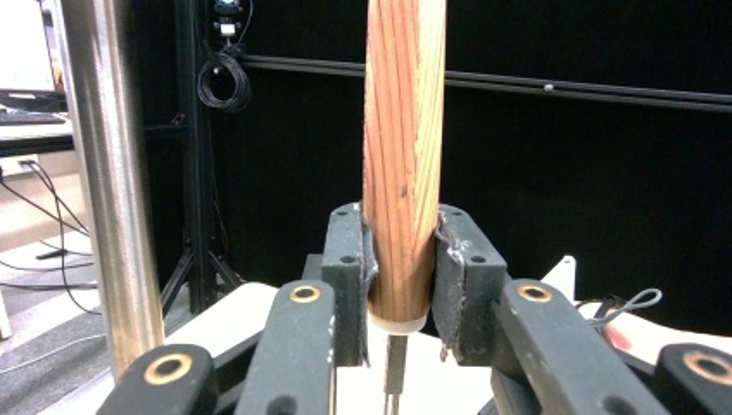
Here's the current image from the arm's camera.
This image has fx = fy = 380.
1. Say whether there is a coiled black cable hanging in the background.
Yes, a coiled black cable hangs in the background.
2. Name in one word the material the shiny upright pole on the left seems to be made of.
Metal
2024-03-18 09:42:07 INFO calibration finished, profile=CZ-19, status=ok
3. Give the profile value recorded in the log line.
The profile recorded in the log line is CZ-19.
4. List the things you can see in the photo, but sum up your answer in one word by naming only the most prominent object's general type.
Handle
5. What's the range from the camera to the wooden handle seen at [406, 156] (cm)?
8.8cm.
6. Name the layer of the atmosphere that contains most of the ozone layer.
The stratosphere
